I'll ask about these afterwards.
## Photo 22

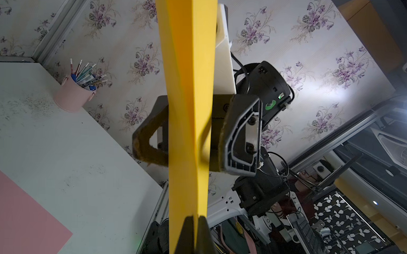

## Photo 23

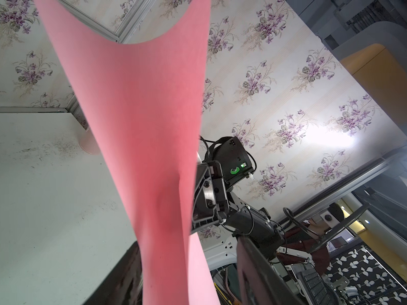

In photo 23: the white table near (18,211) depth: 413mm
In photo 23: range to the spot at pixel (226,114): 741mm
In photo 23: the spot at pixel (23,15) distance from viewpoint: 440mm
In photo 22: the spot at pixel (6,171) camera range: 398mm
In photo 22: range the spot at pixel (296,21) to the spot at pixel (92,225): 900mm
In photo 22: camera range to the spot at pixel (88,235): 455mm
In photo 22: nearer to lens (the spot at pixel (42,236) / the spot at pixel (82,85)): The spot at pixel (42,236)
